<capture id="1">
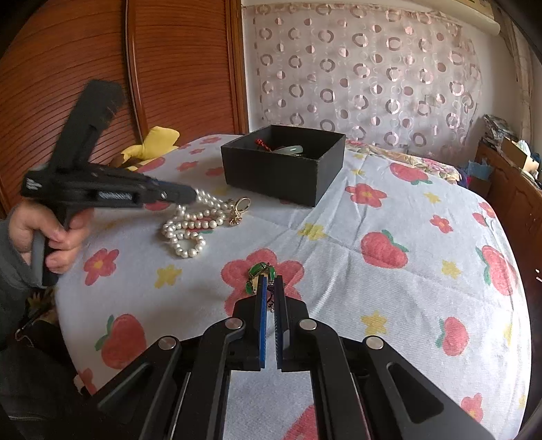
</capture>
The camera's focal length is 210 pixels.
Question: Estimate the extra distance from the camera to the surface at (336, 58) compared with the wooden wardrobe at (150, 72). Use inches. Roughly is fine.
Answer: 33 in behind.

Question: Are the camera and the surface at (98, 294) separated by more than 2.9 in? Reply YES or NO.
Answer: YES

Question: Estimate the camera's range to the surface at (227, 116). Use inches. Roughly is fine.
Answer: Close to 49 in.

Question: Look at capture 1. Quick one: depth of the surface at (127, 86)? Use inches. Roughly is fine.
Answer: The surface at (127, 86) sits about 24 in away.

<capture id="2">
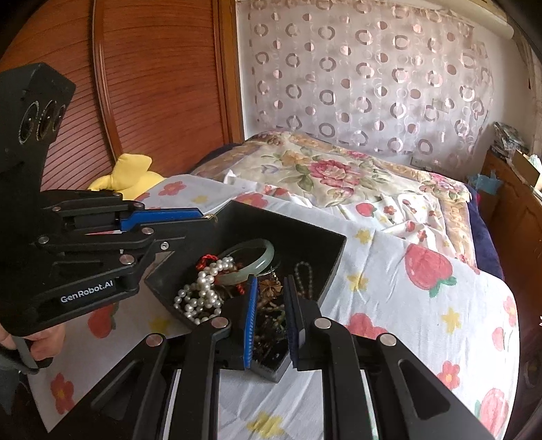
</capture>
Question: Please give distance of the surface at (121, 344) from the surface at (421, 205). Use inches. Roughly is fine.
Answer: They're about 41 in apart.

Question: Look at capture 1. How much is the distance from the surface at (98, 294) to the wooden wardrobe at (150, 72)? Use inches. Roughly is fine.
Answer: Close to 38 in.

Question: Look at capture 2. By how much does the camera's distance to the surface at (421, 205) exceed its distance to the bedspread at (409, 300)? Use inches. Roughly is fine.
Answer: 23 in.

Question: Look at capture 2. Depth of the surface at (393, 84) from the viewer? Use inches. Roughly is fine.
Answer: The surface at (393, 84) sits about 51 in away.

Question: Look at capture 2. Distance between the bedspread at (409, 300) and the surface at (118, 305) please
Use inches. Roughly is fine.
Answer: Best guess: 13 in.

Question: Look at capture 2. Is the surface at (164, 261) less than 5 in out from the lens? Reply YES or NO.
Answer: NO

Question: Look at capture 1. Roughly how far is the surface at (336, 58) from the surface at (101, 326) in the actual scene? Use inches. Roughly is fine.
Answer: Estimated: 88 in.

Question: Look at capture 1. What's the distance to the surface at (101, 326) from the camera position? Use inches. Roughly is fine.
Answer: Looks like 5 in.

